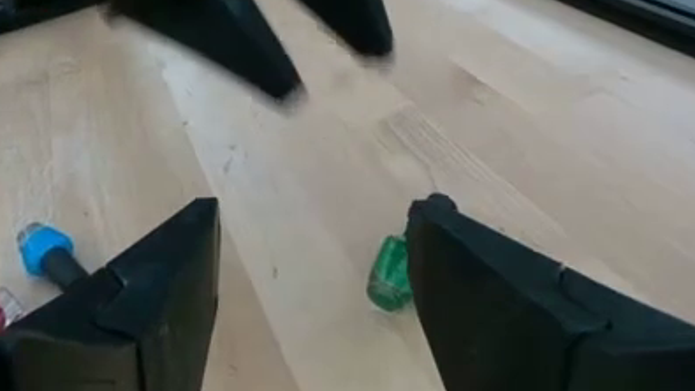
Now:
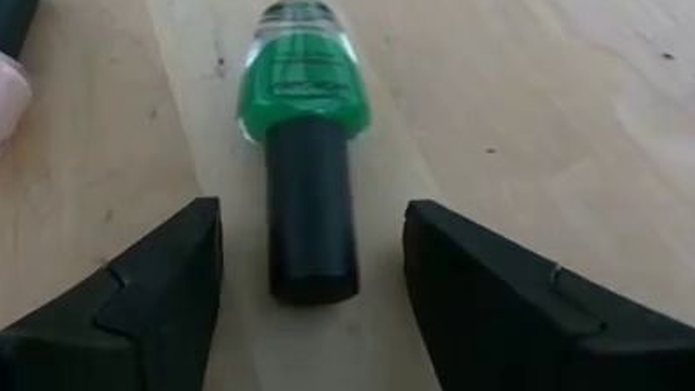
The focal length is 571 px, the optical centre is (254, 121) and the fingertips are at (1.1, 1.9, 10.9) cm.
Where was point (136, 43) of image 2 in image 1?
[233, 268]
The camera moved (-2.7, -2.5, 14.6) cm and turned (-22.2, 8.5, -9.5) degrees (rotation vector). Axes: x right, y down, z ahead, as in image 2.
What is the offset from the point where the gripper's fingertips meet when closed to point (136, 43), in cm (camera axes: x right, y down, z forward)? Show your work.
Match in image 1: (233, 268)
Lens distortion: small, but there's too little parallax to triangulate reliably
Estimated depth ~ 13.5 cm
Right of the camera = (x - centre x) * depth / focal length = (136 - 254) * 13.5 / 571 = -2.8 cm
Down from the camera = (y - centre y) * depth / focal length = (43 - 121) * 13.5 / 571 = -1.8 cm
From the fingertips = (right, down, depth) - fingertips = (-2.8, -1.8, 13.5) - (1.1, 1.9, 10.9) = (-3.9, -3.7, 2.6) cm
If I closed now, would that point be between the fingertips? no
